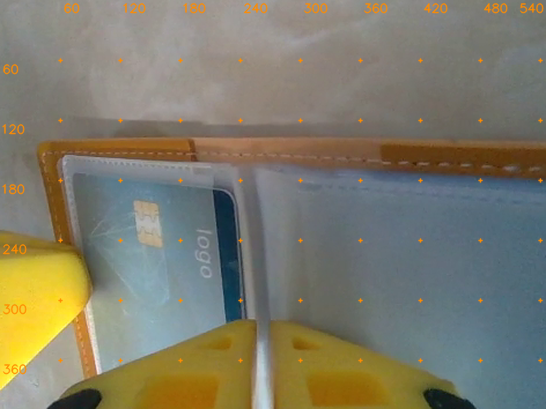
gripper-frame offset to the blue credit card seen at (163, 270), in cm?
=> left: 2.5, then up: 0.2, then forward: 2.2
